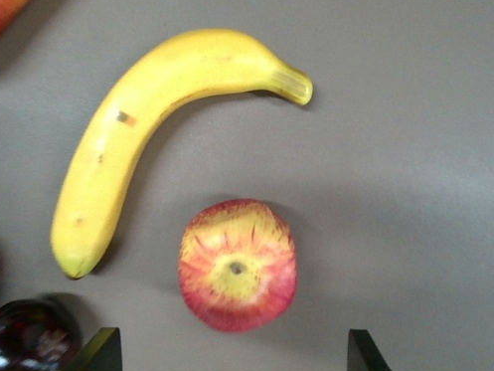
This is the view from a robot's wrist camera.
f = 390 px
quick one: does the banana located at (142, 131) have to move left or right to line up with the gripper?
right
Taking the banana located at (142, 131) as reference, does the apple located at (238, 266) lie to the right or left of it in the picture?
right
After the gripper moves 70 millimetres in its pointing direction, are the fingertips short of the point level with the apple located at (238, 266)?
no
The banana located at (142, 131) doesn't move. Which direction in the frame, up or down, does the apple located at (238, 266) have to travel to reach it?
up
